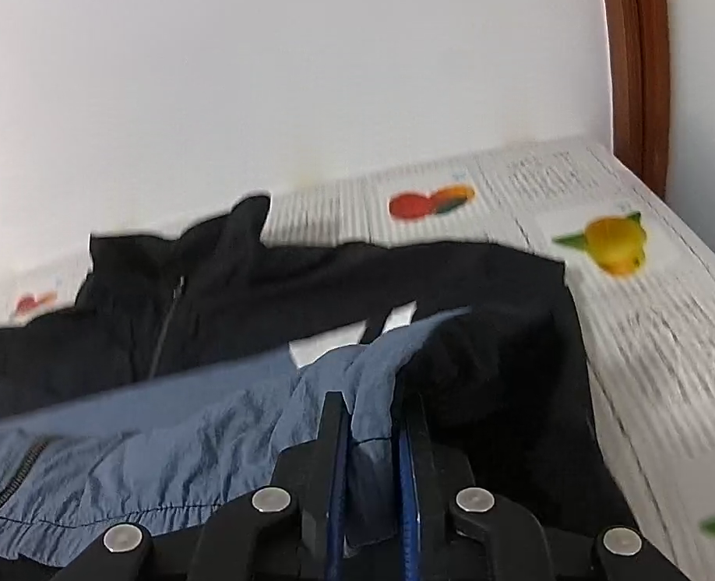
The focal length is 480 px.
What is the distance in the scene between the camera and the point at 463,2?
16.24 inches

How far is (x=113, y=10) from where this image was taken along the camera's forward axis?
0.392 m

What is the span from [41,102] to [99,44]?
108 mm

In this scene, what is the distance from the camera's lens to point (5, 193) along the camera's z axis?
0.510 meters

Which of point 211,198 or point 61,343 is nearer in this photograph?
point 61,343

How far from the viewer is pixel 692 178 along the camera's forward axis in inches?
16.99

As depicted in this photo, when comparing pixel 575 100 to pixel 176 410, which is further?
pixel 575 100

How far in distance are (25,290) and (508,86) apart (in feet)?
2.128

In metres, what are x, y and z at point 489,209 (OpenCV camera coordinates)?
(0.117, -0.071, 0.410)

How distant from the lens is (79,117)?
462mm

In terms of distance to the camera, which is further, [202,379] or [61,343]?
[61,343]

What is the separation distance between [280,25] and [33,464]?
0.436 m

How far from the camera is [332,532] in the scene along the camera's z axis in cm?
7.3

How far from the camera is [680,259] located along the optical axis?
0.304 metres

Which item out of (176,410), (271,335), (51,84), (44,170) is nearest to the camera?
(176,410)

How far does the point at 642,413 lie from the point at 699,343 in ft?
0.228

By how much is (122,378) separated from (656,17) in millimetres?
604

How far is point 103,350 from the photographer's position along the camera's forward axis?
1.244 feet

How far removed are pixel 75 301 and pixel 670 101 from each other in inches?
26.89

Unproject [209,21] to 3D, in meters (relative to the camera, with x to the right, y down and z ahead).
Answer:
(-0.152, -0.271, 0.414)

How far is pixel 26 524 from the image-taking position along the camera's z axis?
201mm

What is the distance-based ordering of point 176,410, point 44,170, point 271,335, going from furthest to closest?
point 44,170
point 271,335
point 176,410

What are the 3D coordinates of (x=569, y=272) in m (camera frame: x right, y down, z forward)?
(0.155, -0.013, 0.328)
